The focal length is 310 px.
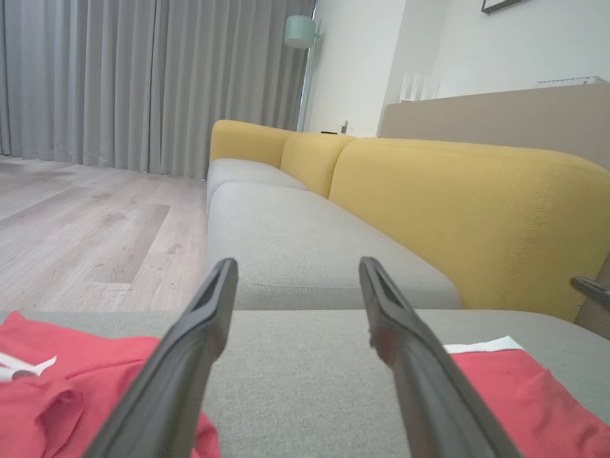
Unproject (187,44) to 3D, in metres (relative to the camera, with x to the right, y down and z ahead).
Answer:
(-1.170, -1.836, 3.081)

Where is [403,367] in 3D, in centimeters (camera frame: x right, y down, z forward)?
(2.4, 3.3, 7.3)

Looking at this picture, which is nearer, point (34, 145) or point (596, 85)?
point (596, 85)

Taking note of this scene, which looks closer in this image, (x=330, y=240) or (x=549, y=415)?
(x=549, y=415)

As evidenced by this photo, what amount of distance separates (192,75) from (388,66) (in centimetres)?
219.1

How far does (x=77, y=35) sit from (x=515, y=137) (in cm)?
362.7

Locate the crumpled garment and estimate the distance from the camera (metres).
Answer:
(16,394), 0.175 metres

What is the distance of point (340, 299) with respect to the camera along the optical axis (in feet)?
2.013

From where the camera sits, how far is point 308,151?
2062mm

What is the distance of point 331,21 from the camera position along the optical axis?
111.47 inches

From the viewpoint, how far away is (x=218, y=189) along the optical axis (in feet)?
4.702

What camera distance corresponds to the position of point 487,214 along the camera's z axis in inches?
29.48

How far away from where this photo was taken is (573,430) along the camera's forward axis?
23.6cm

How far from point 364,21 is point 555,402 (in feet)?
8.251

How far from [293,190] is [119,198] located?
139.1 cm

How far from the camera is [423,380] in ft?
0.218

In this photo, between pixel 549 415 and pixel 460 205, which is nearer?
pixel 549 415

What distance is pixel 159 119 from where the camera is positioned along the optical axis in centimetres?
318.4
